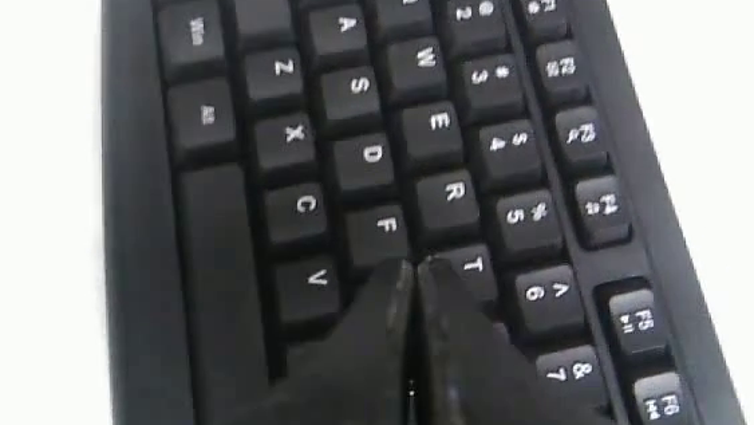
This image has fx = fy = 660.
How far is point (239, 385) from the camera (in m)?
0.153
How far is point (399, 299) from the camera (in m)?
0.097
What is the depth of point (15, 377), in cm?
16.8
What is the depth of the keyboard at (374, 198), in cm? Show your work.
Physical size ≈ 14.4 cm
Edge pixels: (105, 214), (664, 181)
Size in the image = √((664 - 105)² + (214 - 181)²) = 560 px
Depth = focal length · physical size / size in the image = 660 · 14.4 / 560 = 17.0 cm
